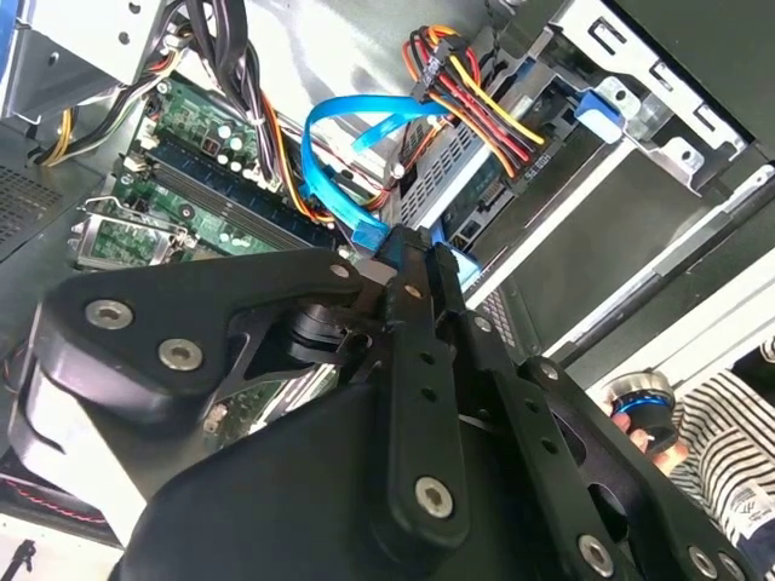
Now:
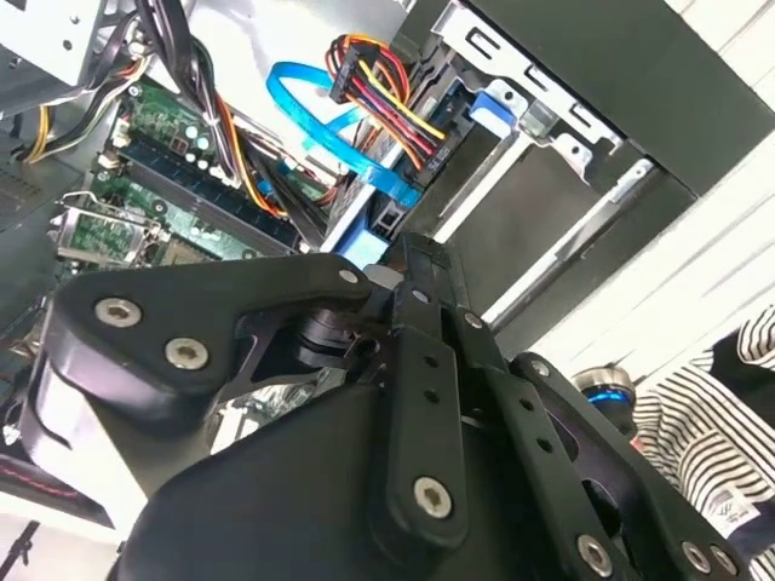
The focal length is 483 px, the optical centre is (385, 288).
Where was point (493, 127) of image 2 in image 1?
[600, 130]
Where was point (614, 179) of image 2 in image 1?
[730, 188]
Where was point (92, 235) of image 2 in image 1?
[113, 242]
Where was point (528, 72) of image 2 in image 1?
[654, 68]
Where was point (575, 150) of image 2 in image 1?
[686, 155]
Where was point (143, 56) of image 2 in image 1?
[177, 50]
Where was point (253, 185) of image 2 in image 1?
[294, 189]
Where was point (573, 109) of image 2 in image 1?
[698, 110]
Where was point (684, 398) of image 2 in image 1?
[705, 396]
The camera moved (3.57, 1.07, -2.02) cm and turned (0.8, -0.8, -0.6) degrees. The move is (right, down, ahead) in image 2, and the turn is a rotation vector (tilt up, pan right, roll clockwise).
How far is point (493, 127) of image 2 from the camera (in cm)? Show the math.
In image 1: (600, 130)
Lens distortion: small
With the camera's turn undone = (600, 130) rotated by (-0.8, 0.8, 0.6) degrees = (609, 139)
Disparity in x = 609 − 493 = 116 px
Pixels from centre = 609 − 385 = 224 px
Depth = (focal length × move right − pixels from centre × move ahead) / disparity = (483 × 3.57 − 224 × (-2.02)) / 116 = (1724.31 − (-452.48)) / 116 = 2176.79 / 116 = 18.8 cm
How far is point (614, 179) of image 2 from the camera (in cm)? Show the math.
In image 1: (730, 188)
Lens distortion: small
With the camera's turn undone = (730, 188) rotated by (-0.8, 0.8, 0.6) degrees = (740, 198)
Disparity in x = 740 − 614 = 126 px
Pixels from centre = 740 − 385 = 355 px
Depth = (focal length × move right − pixels from centre × move ahead) / disparity = (483 × 3.57 − 355 × (-2.02)) / 126 = (1724.31 − (-717.1)) / 126 = 2441.41 / 126 = 19.4 cm
